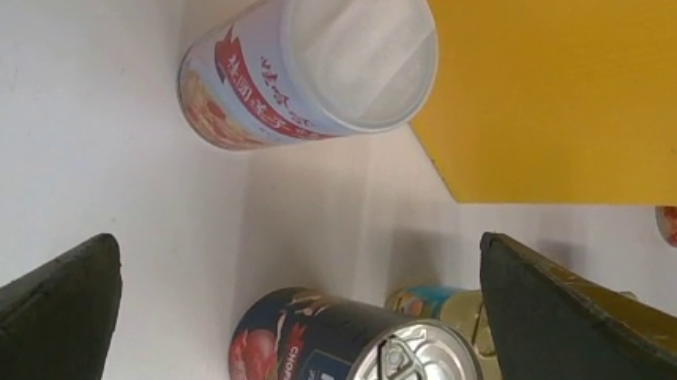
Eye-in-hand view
To give the tall can near (x=332, y=57) more sideways clearance from the slim can near (x=458, y=306), which way should the tall can near (x=332, y=57) be slid in the image, right or left?
[A] right [B] left
Answer: B
Which direction, as seen by the camera, would carry the slim can near (x=458, y=306) toward the tall can near (x=332, y=57) rather than away from it: right or left?
[A] right [B] left
Answer: B
Would a student be correct in claiming the camera is closer to the slim can near (x=458, y=306) than to the tall can near (x=332, y=57)?
[A] no [B] yes
Answer: A
Rotate this image 180 degrees: would the slim can near (x=458, y=306) then appear lower than the tall can near (x=332, y=57)?
[A] yes [B] no
Answer: B
Would a camera move just long enough to touch the tall can near (x=332, y=57) be too short to touch the slim can near (x=458, y=306)?
[A] no [B] yes
Answer: B
